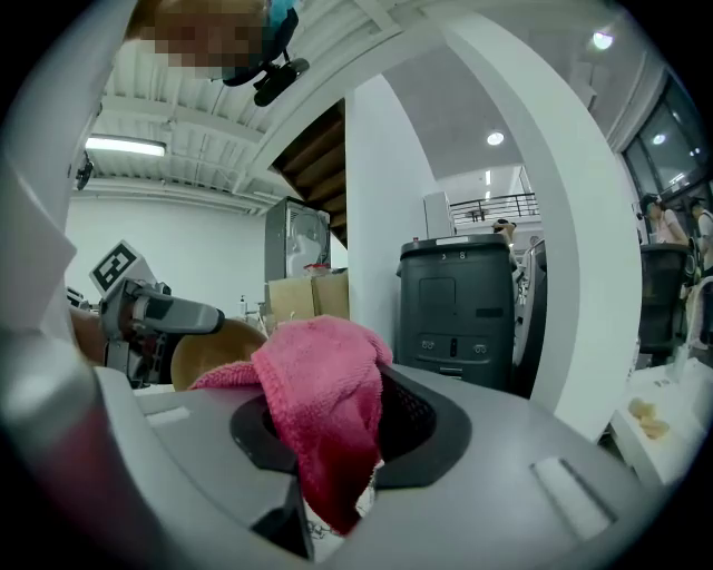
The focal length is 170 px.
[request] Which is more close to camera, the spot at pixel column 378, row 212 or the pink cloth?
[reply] the pink cloth
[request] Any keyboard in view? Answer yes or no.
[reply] no
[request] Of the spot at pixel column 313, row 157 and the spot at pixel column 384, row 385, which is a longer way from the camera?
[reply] the spot at pixel column 313, row 157
